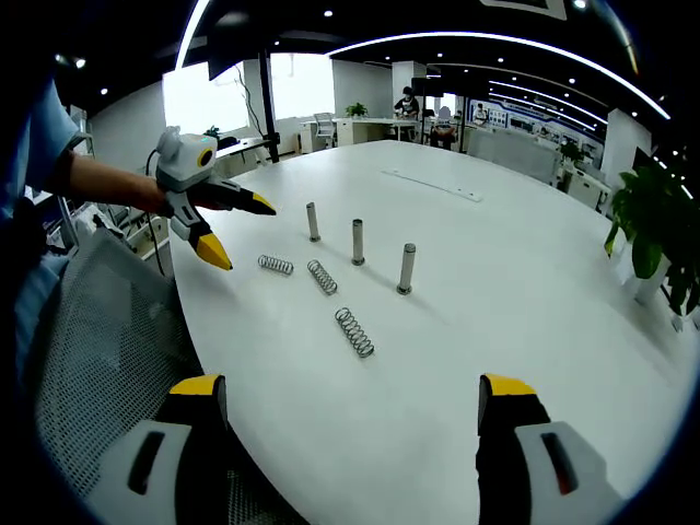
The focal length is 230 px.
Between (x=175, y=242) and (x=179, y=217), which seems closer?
(x=179, y=217)

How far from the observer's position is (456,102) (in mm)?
4110

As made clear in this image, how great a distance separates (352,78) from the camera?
4.059m

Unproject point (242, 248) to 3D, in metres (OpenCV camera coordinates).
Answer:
(-0.177, -0.036, 0.335)

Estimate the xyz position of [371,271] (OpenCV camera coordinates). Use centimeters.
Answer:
(2.1, 0.1, 28.0)

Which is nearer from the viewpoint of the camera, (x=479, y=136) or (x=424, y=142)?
(x=479, y=136)

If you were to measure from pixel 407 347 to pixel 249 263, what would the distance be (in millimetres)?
237

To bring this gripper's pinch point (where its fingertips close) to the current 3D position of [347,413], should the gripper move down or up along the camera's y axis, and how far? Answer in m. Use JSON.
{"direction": "down", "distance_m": 0.047}

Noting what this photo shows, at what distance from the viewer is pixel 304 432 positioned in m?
0.139

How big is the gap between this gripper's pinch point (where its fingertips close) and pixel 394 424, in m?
0.061

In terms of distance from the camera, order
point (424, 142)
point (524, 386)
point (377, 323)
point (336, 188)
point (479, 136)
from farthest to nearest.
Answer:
point (424, 142) > point (479, 136) > point (336, 188) > point (377, 323) > point (524, 386)

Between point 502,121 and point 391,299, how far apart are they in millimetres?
6943

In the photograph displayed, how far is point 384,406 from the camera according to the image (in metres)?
0.155

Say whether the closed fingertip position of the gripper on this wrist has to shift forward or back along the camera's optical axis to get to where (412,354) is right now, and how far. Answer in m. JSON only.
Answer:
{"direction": "forward", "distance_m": 0.064}

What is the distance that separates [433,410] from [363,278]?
0.545 ft

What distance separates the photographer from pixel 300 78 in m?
3.476

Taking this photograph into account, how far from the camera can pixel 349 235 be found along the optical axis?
13.64 inches

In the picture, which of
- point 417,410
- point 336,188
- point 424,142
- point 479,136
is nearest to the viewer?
point 417,410

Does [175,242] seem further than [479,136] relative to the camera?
No

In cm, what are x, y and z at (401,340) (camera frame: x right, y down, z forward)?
(4.4, 6.4, 20.3)

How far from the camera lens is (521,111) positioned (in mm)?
3668

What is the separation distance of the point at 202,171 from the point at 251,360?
0.784 feet

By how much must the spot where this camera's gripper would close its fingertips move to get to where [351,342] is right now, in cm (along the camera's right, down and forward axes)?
(-0.6, 0.2, 7.5)

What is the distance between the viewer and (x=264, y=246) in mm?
334

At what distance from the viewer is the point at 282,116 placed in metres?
3.821

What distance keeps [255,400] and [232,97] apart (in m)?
4.803

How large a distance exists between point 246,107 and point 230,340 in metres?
4.758
